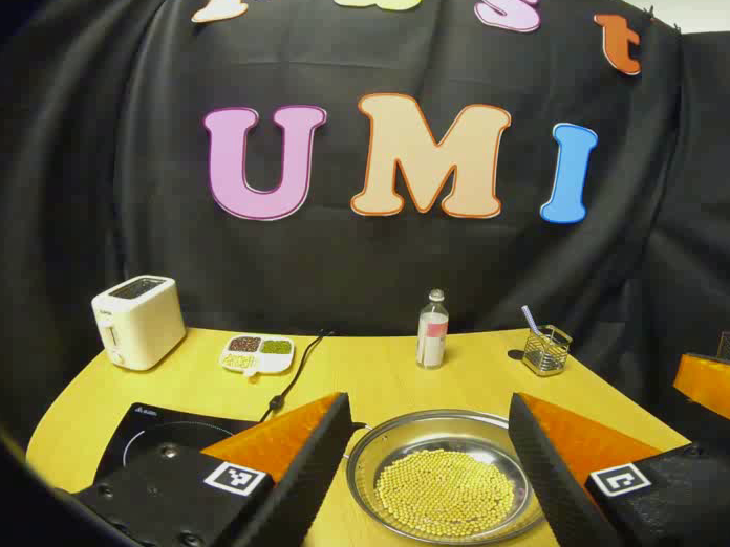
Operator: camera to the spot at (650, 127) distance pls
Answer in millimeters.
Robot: About 583 mm from the camera.
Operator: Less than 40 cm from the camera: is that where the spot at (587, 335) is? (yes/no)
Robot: No
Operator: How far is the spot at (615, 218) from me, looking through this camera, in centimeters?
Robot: It's roughly 69.7 cm from the lens.
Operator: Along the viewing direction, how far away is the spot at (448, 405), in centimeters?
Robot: 54.0 cm or so.
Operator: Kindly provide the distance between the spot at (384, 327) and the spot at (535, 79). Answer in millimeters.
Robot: Estimated: 804 mm.
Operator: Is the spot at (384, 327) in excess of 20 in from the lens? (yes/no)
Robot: Yes
